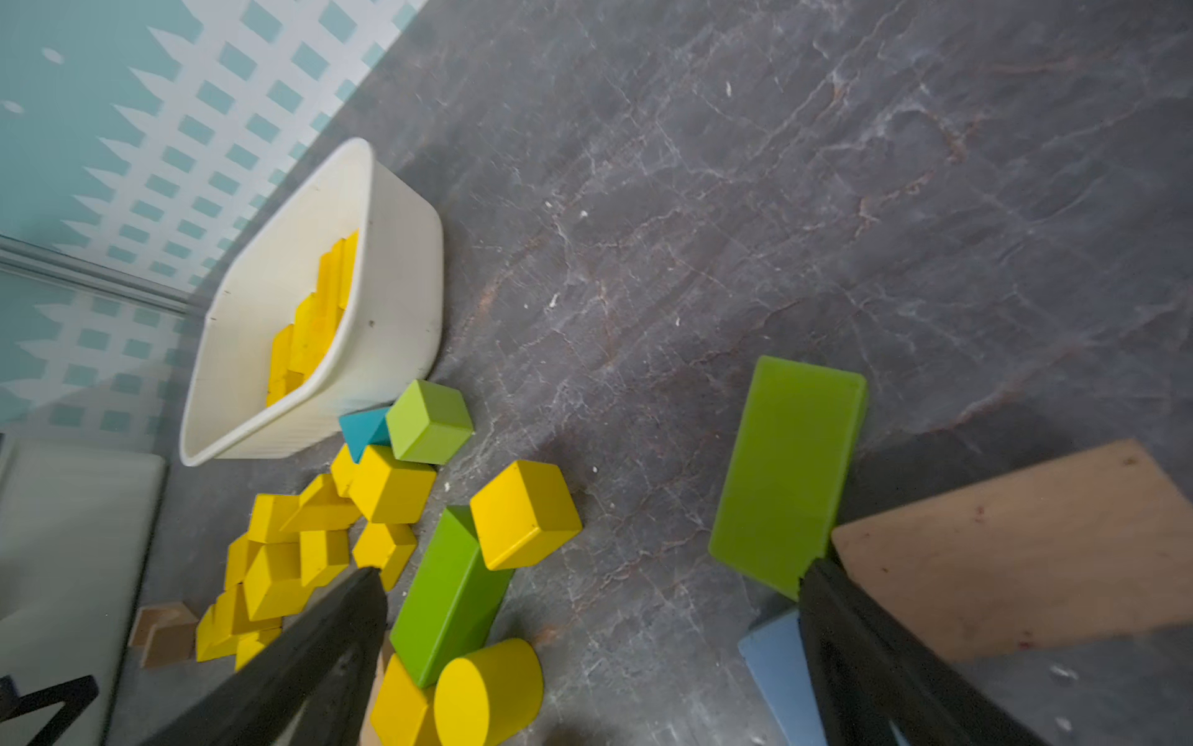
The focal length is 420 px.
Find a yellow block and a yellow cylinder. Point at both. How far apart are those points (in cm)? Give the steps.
Yellow block: pixel (524, 508), depth ≈ 16.2 cm
Yellow cylinder: pixel (491, 685), depth ≈ 15.4 cm
Difference across the image ≈ 5.9 cm
Depth difference = 16.2 - 15.4 = 0.8 cm
Straight-line distance = sqrt(difference across the image^2 + depth difference^2) = sqrt(5.9^2 + 0.8^2) = 6.0 cm
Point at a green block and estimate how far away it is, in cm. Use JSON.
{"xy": [805, 402], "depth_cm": 11.7}
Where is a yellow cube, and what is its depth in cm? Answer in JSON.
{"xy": [387, 542], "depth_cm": 22.6}
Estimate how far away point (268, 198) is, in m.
0.647
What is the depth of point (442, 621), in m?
0.172
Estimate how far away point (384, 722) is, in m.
0.177
